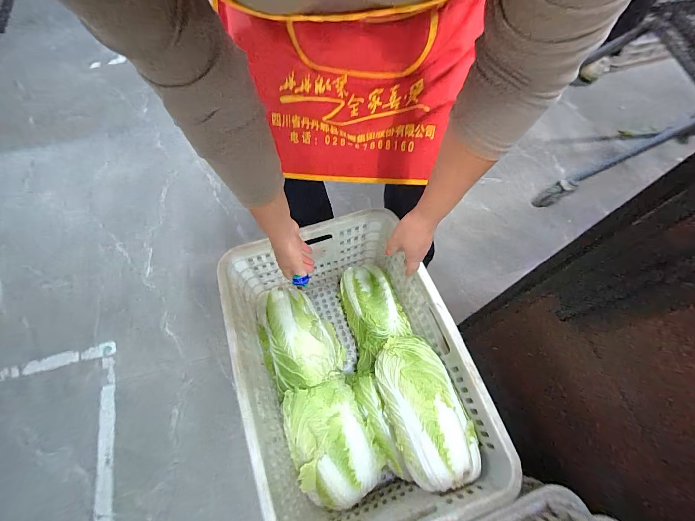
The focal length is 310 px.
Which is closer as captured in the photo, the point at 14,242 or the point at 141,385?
the point at 141,385

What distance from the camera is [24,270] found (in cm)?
108.4

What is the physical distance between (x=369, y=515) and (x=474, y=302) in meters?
0.644

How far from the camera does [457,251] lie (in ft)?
3.617

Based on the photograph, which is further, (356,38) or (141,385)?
(141,385)

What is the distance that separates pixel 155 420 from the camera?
0.861 metres

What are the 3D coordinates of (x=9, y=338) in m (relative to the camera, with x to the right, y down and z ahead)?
(-1.075, 0.250, 0.989)

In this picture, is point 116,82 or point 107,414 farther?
point 116,82

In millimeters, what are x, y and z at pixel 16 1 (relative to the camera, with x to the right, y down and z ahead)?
(-1739, -1359, 1635)

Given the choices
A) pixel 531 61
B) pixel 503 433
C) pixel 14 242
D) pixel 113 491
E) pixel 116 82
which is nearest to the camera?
pixel 531 61

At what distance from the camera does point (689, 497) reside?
37.5 cm

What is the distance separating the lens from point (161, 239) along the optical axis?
1.100 metres

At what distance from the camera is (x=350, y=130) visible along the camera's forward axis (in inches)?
20.66

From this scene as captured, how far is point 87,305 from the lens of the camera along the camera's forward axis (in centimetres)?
101.5

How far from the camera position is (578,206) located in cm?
116.5

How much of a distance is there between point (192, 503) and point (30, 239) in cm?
108.7

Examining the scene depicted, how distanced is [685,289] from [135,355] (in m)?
1.180

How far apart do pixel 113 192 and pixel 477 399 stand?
4.605 ft

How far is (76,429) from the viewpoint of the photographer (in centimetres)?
84.7

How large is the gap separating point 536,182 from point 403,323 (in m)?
0.878

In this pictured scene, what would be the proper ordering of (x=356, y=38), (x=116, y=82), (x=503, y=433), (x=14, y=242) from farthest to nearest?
(x=116, y=82), (x=14, y=242), (x=503, y=433), (x=356, y=38)

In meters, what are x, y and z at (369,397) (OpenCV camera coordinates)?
(0.053, 0.335, 0.759)

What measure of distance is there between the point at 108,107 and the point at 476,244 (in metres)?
1.644
